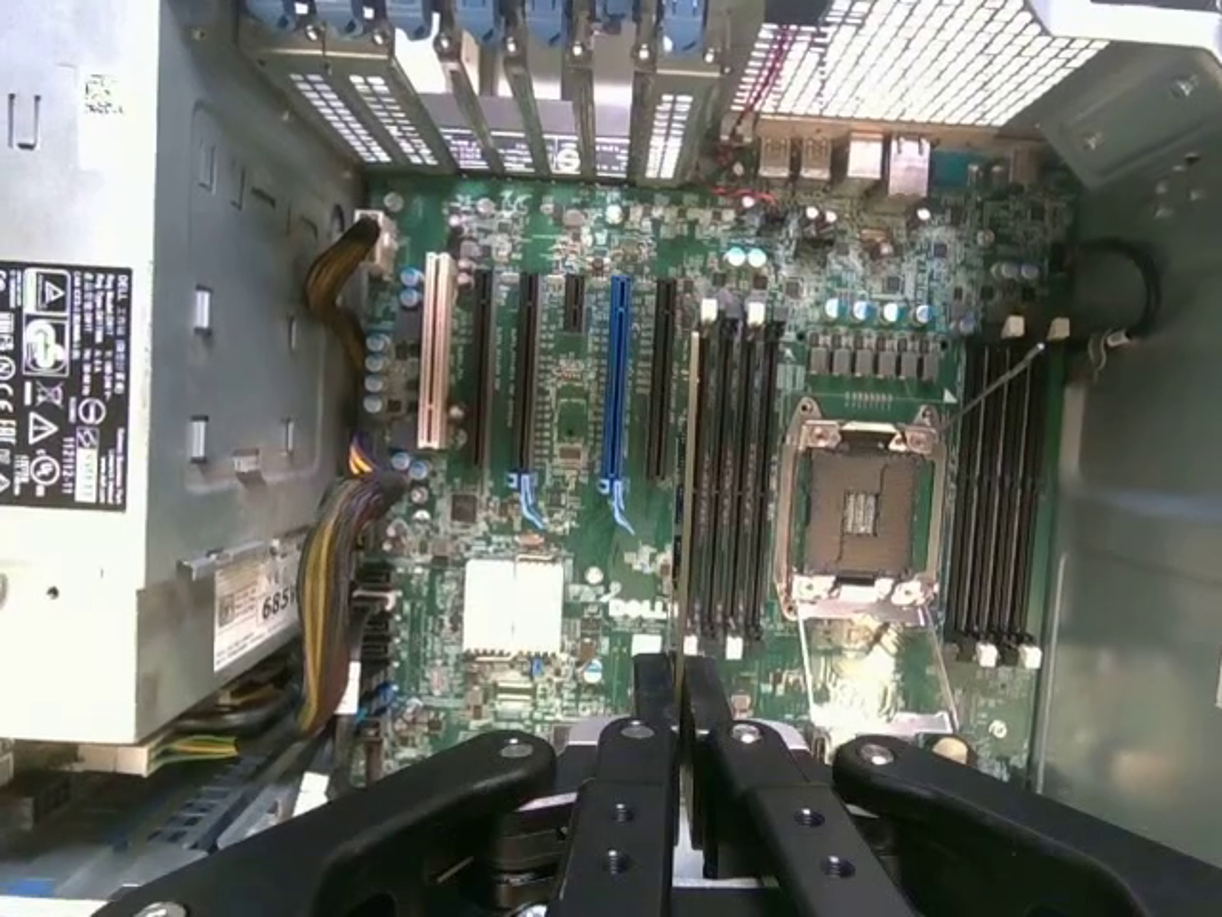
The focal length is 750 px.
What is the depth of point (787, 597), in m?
0.346
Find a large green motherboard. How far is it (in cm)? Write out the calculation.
Location: (541, 558)
Edges: (370, 454), (953, 463)
Apparent span = √((953 - 370)² + (463 - 454)²) = 583 px
Real span ≈ 26.2 cm
Depth = focal length × real span / apparent span = 750 × 26.2 / 583 = 33.7 cm
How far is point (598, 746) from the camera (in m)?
0.108
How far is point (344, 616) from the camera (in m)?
0.271
